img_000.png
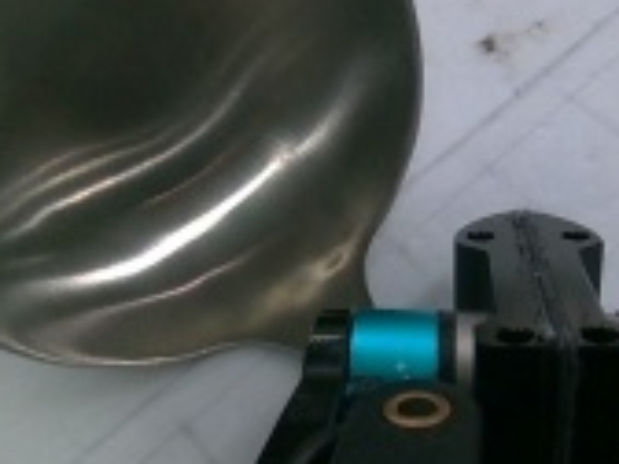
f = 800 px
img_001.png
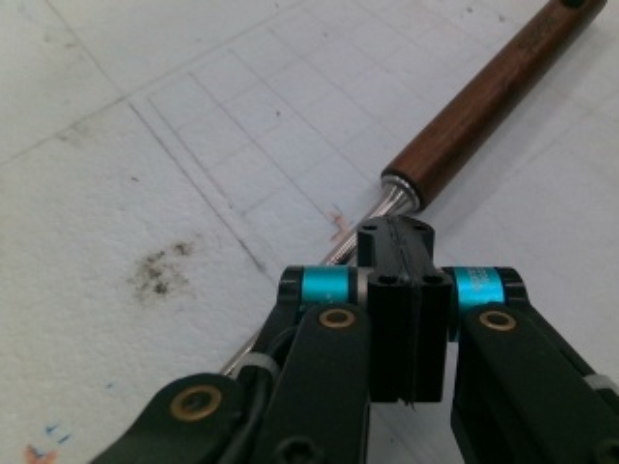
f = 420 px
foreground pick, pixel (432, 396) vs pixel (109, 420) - pixel (432, 396)
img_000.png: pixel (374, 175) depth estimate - 11 cm
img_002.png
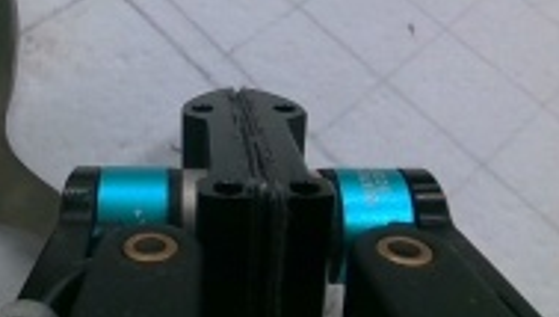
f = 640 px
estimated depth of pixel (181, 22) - 13 cm
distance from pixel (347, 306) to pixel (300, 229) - 1 cm
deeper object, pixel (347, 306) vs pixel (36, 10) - pixel (36, 10)
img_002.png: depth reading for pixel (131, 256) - 7 cm
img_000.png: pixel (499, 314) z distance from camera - 8 cm
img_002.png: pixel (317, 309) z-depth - 8 cm
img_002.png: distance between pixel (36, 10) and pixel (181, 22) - 3 cm
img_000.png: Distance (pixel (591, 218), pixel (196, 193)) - 6 cm
